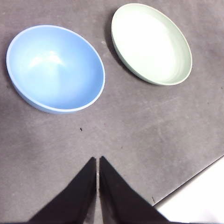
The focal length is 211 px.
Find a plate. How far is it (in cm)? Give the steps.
Location: (151, 43)
Edges: (115, 12), (186, 78)
Apparent span = sqrt((186 - 115)^2 + (78 - 12)^2) = 97 px
Real span: about 20.0 cm
Distance = focal length * real span / apparent span = 211 * 20.0 / 97 = 43.5 cm
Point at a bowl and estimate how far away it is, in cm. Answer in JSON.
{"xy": [56, 69], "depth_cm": 34.1}
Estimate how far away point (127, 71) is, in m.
0.42
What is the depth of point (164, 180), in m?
0.36
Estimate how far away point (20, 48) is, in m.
0.30
